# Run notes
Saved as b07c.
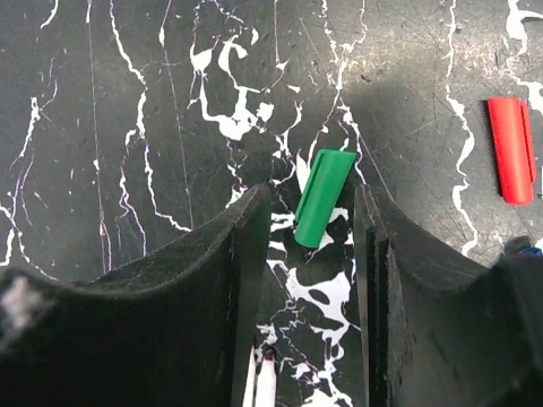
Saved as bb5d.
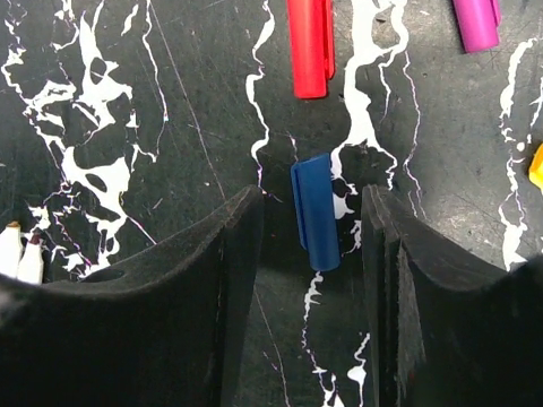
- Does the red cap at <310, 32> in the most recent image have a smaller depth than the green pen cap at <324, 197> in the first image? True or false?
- True.
